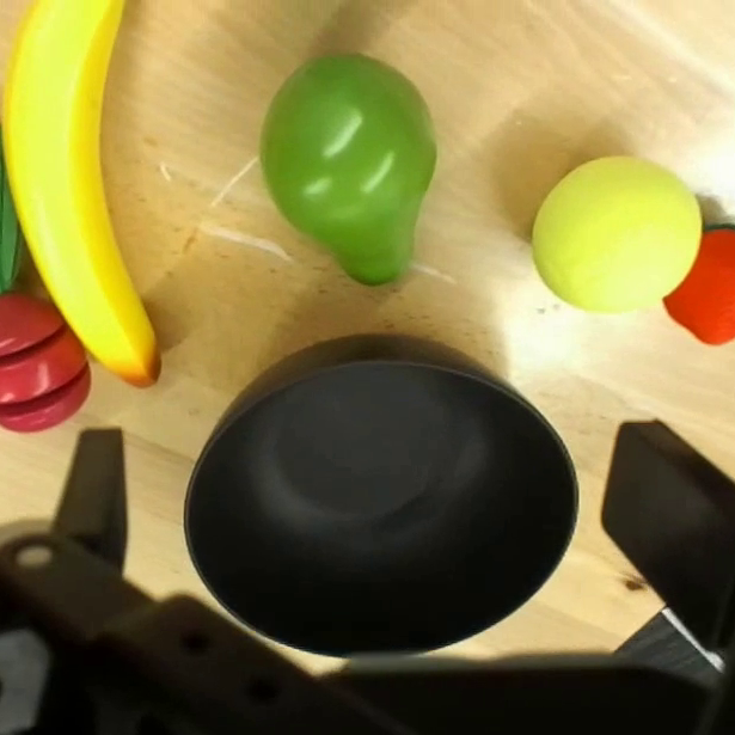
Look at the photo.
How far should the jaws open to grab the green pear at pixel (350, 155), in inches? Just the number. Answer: 2.4
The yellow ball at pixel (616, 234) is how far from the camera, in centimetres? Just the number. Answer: 32.2
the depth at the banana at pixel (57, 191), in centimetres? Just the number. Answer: 32.9
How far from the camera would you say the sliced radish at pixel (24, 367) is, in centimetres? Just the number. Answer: 36.4
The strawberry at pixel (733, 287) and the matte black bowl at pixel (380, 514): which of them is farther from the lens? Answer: matte black bowl
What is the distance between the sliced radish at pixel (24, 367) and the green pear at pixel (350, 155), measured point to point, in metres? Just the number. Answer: 0.160
